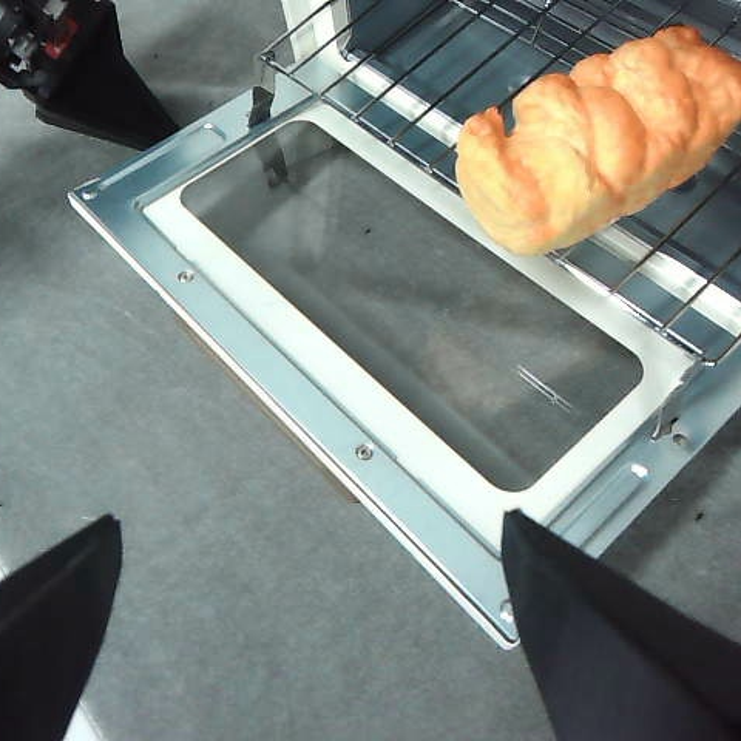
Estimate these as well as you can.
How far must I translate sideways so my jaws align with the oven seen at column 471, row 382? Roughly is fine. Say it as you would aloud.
Right eight centimetres
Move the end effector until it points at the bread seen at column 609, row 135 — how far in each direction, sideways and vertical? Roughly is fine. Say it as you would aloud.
Right ten centimetres, up six centimetres
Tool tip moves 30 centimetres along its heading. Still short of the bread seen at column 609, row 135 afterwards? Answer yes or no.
No
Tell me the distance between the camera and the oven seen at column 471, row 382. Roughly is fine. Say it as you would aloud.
Thirty-five centimetres
